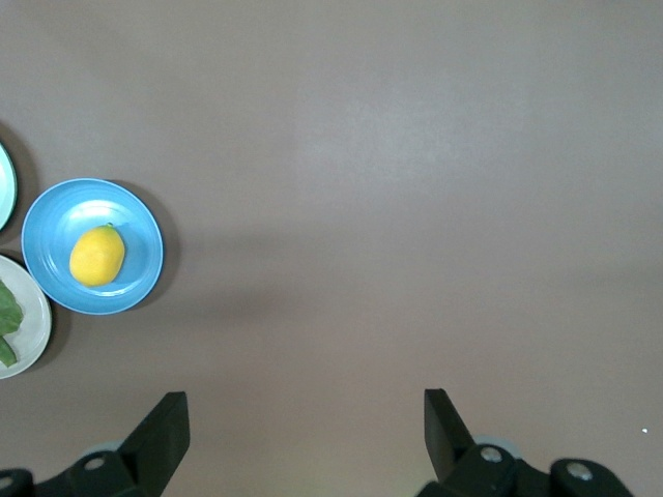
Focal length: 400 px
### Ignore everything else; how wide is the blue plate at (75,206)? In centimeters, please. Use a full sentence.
The blue plate at (75,206) is approximately 19.5 cm in width.

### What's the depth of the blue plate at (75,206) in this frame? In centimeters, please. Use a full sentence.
Along the camera's viewing axis, the blue plate at (75,206) is 57.9 cm out.

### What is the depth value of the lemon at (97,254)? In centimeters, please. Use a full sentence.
In camera coordinates, the lemon at (97,254) has a depth of 53.6 cm.

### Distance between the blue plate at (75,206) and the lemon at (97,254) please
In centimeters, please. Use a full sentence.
The distance of the blue plate at (75,206) from the lemon at (97,254) is about 10.1 cm.

